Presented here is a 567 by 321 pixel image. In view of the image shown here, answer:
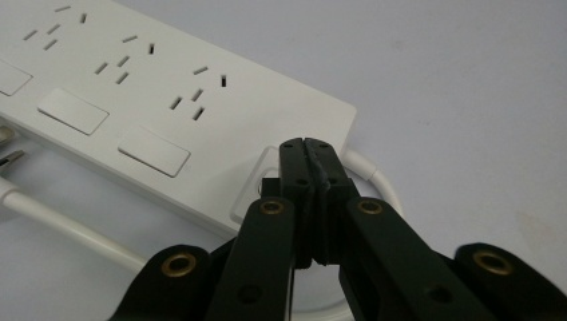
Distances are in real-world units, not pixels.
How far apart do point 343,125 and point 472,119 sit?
102 millimetres

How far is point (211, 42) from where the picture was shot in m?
0.19

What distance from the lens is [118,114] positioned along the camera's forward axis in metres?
0.13

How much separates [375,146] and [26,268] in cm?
17.9

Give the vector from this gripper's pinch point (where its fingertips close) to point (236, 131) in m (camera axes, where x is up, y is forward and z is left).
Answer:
(0.021, 0.022, 0.032)

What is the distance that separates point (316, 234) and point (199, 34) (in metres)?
0.17

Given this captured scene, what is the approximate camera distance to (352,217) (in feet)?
0.23

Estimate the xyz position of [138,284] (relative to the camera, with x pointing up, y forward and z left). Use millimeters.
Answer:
(-23, 54, 27)

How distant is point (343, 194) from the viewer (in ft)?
0.26

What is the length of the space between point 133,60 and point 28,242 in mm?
98

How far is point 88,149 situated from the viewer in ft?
0.41

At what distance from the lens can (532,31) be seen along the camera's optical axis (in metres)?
0.23

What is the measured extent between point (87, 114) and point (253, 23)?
0.12m

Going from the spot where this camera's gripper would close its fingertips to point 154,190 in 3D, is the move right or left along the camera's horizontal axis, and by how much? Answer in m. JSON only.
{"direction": "left", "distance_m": 0.064}

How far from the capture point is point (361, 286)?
69 mm

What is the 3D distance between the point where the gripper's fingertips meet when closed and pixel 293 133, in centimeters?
3.2

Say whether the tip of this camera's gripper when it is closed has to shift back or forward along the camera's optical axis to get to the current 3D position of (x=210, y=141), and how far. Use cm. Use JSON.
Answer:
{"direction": "forward", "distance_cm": 1.9}

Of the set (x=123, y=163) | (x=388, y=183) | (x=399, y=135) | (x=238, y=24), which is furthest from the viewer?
(x=238, y=24)

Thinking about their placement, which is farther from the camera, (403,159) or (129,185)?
(403,159)

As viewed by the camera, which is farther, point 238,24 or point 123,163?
point 238,24

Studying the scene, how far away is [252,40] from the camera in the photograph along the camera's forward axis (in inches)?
7.63

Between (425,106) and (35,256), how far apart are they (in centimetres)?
22.3

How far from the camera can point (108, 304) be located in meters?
0.12

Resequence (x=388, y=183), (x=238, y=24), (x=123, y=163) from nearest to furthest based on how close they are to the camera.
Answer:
(x=123, y=163) → (x=388, y=183) → (x=238, y=24)

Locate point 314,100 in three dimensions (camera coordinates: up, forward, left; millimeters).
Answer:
(30, 147, -16)

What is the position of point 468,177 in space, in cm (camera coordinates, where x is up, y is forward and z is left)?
(-1.0, 16.7, -10.7)

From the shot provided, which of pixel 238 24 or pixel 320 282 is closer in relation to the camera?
pixel 320 282
